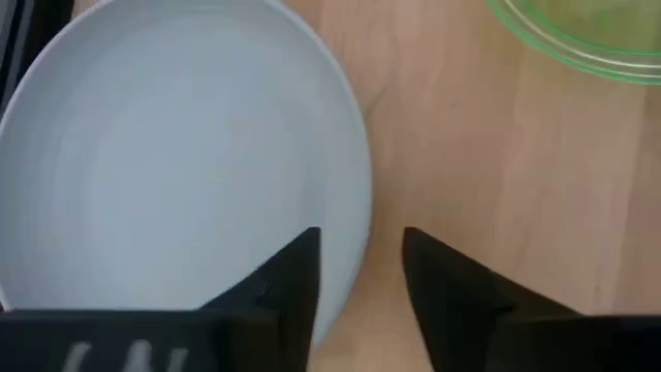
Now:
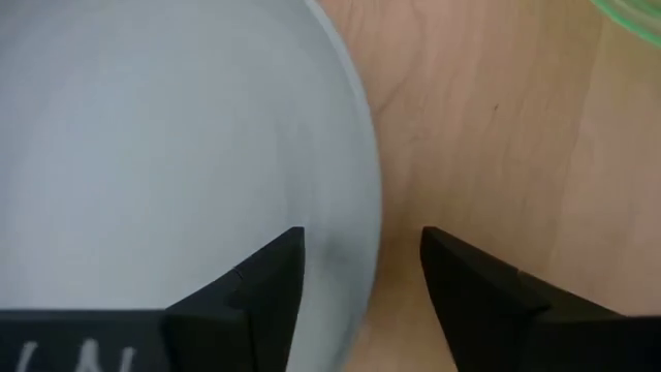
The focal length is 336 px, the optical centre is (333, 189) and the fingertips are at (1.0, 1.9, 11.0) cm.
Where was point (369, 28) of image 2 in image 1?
[358, 51]
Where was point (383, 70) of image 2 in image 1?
[370, 82]
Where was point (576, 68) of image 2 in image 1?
[508, 75]
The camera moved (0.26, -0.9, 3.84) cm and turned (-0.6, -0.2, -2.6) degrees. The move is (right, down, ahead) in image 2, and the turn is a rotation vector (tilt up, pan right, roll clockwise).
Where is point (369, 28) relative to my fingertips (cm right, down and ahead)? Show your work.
Same point in image 1: (358, 51)
Lens distortion: small
With the camera's turn undone = (358, 51) rotated by (0.6, 0.2, 2.6) degrees = (366, 48)
Shift in y = 48 - 28 = 20 px
Pixels from centre = 48 - 189 = -141 px
Depth = (focal length · move down - pixels from centre · move ahead) / shift = (336 · (-0.9) - (-141) · 3.84) / 20 = (-302.4 - (-541.44)) / 20 = 239.04 / 20 = 12.0 cm
Right of the camera = (x - centre x) · depth / focal length = (369 - 333) · 12.0 / 336 = 1.3 cm
Down from the camera = (y - centre y) · depth / focal length = (28 - 189) · 12.0 / 336 = -5.8 cm
Offset = (right, down, depth) - fingertips = (1.3, -5.8, 12.0) - (1.0, 1.9, 11.0) = (0.3, -7.7, 1.0) cm
Would the fingertips close on that exact spot? no
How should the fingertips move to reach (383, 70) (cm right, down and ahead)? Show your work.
Same point in image 1: (370, 82)
Lens distortion: small, but the point shifts too little to triangulate reliably
Depth ≈ 11.3 cm
Right of the camera = (x - centre x) · depth / focal length = (383 - 333) · 11.3 / 336 = 1.7 cm
Down from the camera = (y - centre y) · depth / focal length = (70 - 189) · 11.3 / 336 = -4.0 cm
Offset = (right, down, depth) - fingertips = (1.7, -4.0, 11.3) - (1.0, 1.9, 11.0) = (0.7, -5.9, 0.3) cm
Would the fingertips close on that exact spot? no
